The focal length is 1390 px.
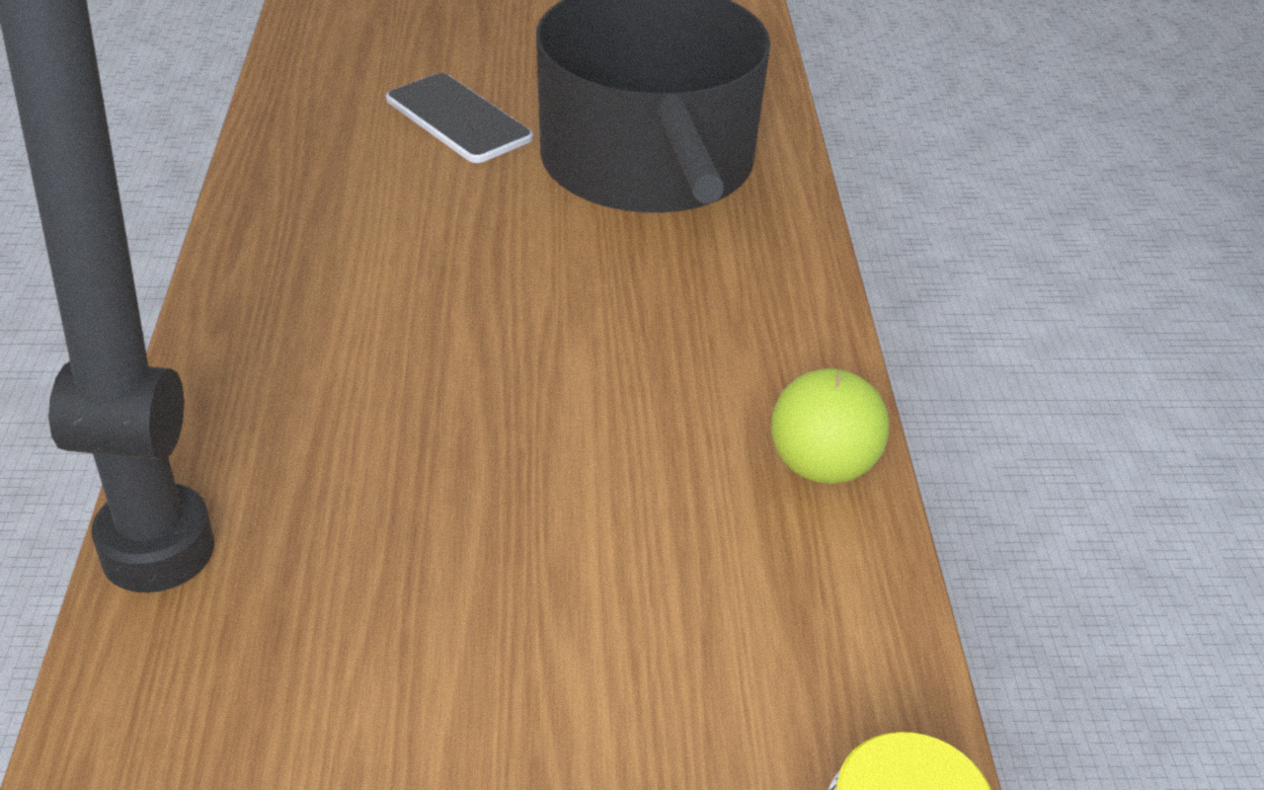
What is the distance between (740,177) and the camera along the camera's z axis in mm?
1215

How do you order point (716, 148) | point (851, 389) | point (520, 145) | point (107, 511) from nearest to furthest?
point (107, 511)
point (851, 389)
point (716, 148)
point (520, 145)

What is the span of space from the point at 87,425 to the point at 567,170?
530 mm

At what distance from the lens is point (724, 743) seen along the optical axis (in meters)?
0.796

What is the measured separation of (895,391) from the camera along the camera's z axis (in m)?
2.050

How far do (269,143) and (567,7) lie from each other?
0.962 feet

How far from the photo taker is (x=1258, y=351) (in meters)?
2.154

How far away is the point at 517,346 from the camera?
105.1 cm

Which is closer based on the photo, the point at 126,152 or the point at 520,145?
the point at 520,145

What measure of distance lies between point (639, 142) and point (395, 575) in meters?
0.443

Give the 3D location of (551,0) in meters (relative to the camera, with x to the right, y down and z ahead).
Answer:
(-0.085, -0.419, 1.478)

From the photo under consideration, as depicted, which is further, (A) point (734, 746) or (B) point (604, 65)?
(B) point (604, 65)

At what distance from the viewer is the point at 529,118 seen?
4.258 feet

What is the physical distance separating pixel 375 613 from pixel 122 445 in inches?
7.16

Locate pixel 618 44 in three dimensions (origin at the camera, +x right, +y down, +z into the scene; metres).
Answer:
(-0.012, -0.325, 1.291)

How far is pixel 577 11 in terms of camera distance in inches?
49.02

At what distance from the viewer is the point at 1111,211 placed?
7.962 feet
